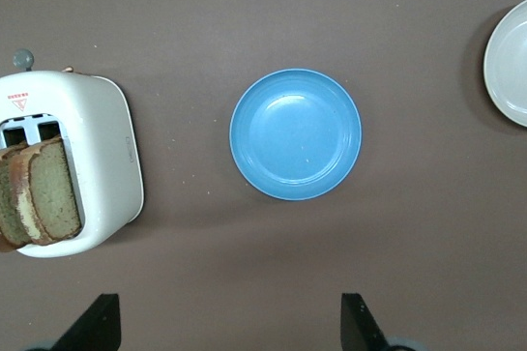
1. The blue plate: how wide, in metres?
approximately 0.197 m
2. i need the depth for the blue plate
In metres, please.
approximately 0.577 m
